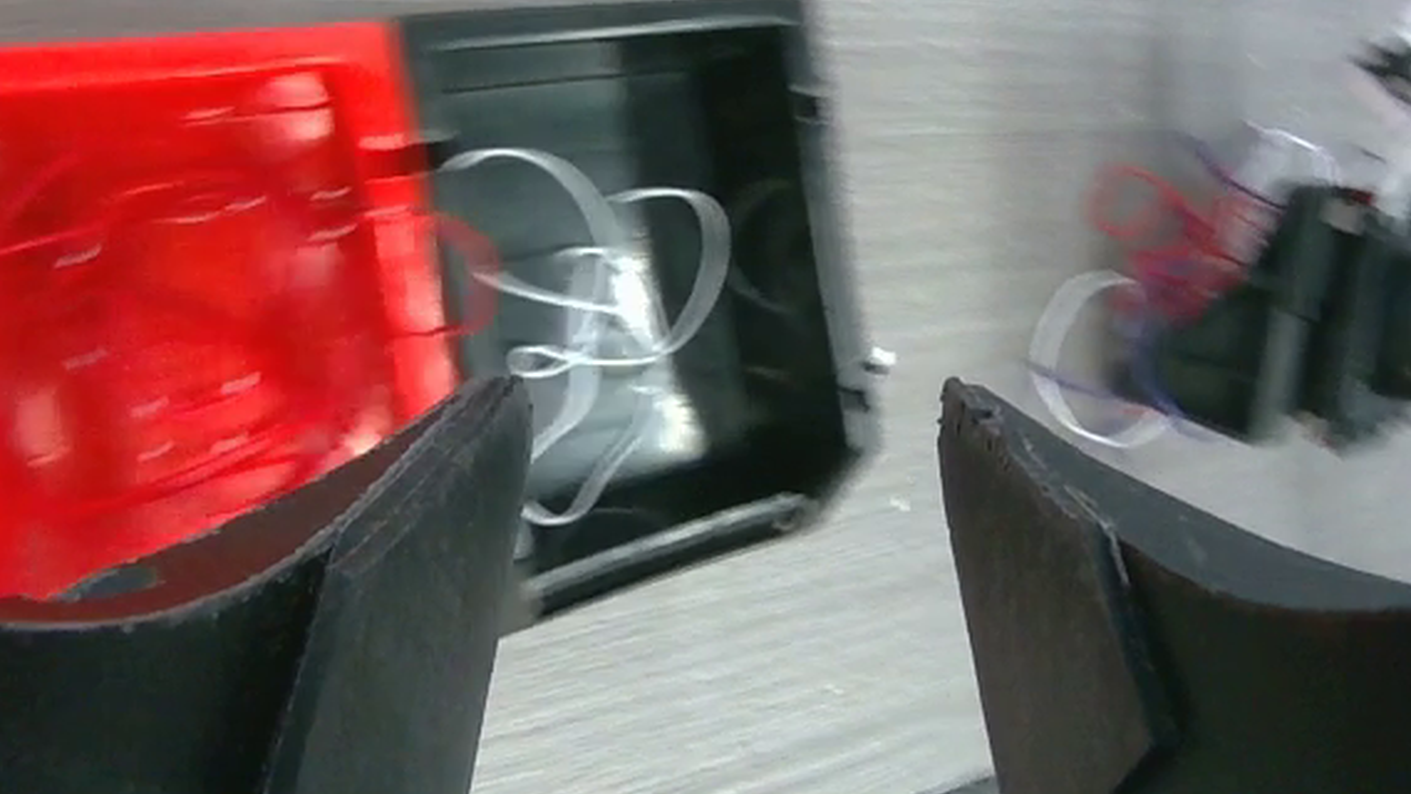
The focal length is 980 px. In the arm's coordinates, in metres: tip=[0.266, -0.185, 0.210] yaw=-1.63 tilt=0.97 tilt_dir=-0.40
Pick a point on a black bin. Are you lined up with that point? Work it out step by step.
Black bin: pixel (765, 127)
Where the gripper would land, going straight down: (482, 342)
Gap right in the picture ≈ 0.077 m
Gap up in the picture ≈ 0.069 m
Picture right, in the arm's axes = (cos(yaw), sin(yaw)) = (cos(-1.63), sin(-1.63)) = (-0.059, -0.998)
Picture up, in the arm's axes = (-sin(yaw), cos(yaw)) = (0.998, -0.059)
Move = gap right · picture right + gap up · picture up = 0.077 · (-0.059, -0.998) + 0.069 · (0.998, -0.059) = (0.064, -0.081) m
New position = tip + move = (0.266, -0.185) + (0.064, -0.081) = (0.330, -0.266) m
Distance to move = √(0.064² + (-0.081)²) = 0.103 m
Lined up (within 0.02 m)? 0.103 ≥ 0.02, so no
